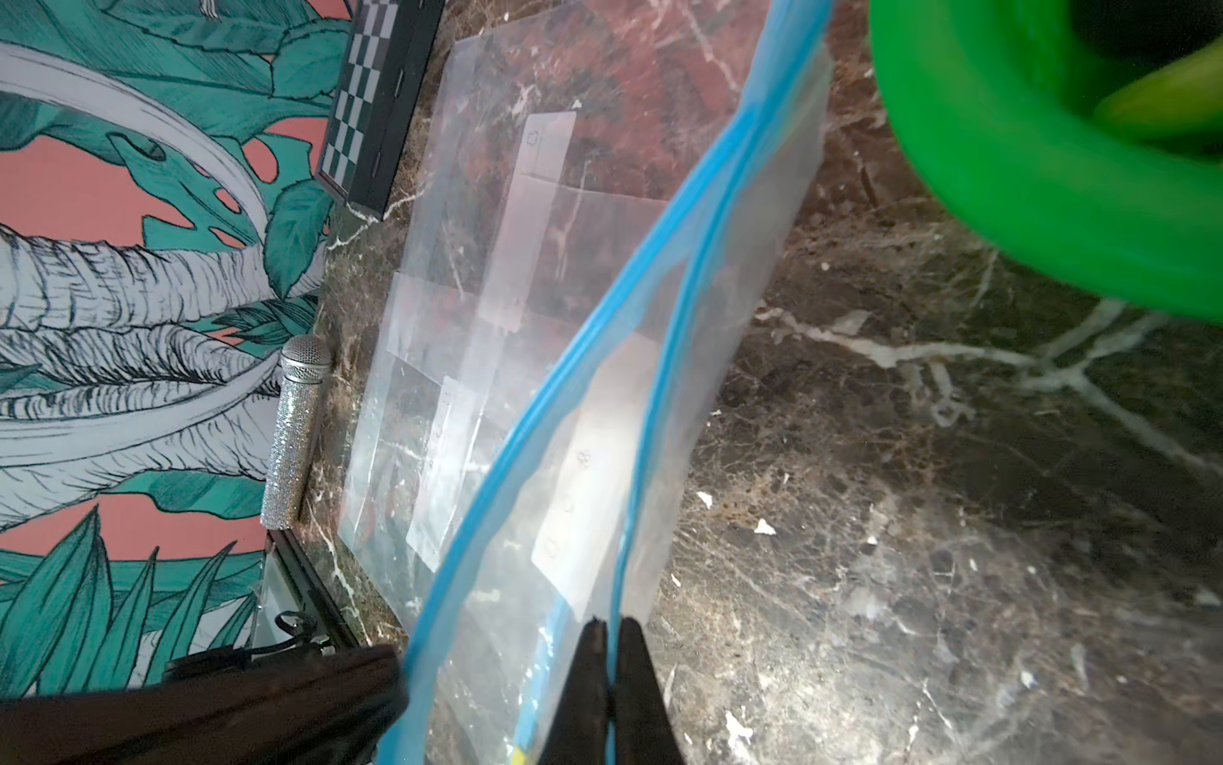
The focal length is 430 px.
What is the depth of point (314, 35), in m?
0.559
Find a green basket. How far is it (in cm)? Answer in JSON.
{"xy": [1106, 211], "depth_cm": 5.9}
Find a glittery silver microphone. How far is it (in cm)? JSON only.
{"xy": [303, 354], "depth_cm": 48.9}
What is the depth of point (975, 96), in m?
0.069
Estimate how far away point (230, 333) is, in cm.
56.2
